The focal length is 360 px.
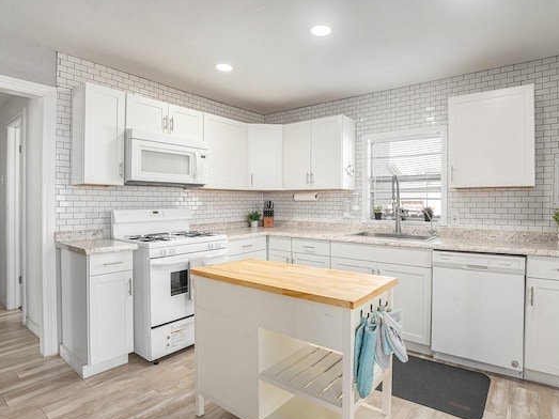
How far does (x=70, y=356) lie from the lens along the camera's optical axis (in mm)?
2911

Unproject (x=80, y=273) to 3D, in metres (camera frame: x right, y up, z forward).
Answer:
(-1.48, -0.48, 2.76)

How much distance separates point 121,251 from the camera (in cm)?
284

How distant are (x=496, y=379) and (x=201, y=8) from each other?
10.7ft

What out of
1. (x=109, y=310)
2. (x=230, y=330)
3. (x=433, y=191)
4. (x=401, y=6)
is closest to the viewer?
(x=230, y=330)

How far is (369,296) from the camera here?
152 cm

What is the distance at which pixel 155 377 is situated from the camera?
2.65 metres

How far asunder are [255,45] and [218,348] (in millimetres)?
2249

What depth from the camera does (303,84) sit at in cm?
377

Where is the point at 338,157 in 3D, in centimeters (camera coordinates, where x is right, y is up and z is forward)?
(65, 57, 391)

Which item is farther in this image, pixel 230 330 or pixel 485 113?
pixel 485 113

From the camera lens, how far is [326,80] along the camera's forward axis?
362 centimetres

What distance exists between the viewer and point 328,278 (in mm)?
1794

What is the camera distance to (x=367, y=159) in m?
4.06

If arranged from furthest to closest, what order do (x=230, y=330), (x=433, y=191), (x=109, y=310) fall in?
(x=433, y=191), (x=109, y=310), (x=230, y=330)

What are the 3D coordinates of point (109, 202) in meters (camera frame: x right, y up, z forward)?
(-1.56, 0.06, 3.42)

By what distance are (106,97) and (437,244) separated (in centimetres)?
297

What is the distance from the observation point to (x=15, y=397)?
8.00 feet

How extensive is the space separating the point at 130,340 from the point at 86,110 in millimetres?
1862

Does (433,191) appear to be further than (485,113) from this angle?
Yes

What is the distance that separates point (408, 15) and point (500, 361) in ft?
8.23

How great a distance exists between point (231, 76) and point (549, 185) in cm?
303
